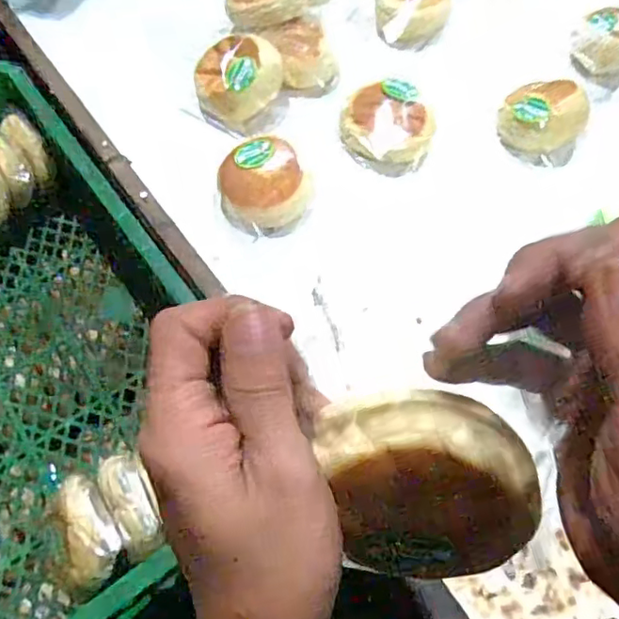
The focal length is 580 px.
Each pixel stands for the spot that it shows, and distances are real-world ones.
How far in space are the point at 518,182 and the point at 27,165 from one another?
558 mm

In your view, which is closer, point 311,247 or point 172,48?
point 311,247

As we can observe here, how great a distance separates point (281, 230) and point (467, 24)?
357mm

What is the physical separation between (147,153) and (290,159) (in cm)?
15.7

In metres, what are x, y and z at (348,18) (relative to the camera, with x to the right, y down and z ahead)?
(0.045, -0.333, 0.667)

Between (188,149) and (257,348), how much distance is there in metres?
0.470

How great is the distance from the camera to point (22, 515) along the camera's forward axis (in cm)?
59.5

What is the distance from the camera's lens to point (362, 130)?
0.574 m

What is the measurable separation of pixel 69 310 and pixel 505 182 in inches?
20.97

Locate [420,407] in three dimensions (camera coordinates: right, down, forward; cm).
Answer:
(3.9, 3.5, 20.5)

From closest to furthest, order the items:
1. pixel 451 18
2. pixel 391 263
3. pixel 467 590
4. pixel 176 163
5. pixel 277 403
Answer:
pixel 277 403 < pixel 467 590 < pixel 391 263 < pixel 176 163 < pixel 451 18

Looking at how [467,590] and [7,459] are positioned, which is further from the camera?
[7,459]

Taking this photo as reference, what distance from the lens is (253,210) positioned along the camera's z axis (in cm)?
54.9

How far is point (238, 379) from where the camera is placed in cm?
18.9

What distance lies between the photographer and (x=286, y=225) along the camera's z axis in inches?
22.07

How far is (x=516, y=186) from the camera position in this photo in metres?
0.587

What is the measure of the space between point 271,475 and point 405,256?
0.388 m

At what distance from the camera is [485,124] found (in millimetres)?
625

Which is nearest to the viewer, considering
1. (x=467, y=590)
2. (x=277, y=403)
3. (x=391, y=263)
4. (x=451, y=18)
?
(x=277, y=403)

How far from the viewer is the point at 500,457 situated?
0.204m

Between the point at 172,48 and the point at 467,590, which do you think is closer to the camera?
the point at 467,590

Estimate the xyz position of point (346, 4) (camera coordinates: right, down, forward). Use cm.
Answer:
(4.3, -35.1, 67.1)

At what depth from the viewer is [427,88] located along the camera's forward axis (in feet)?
2.107
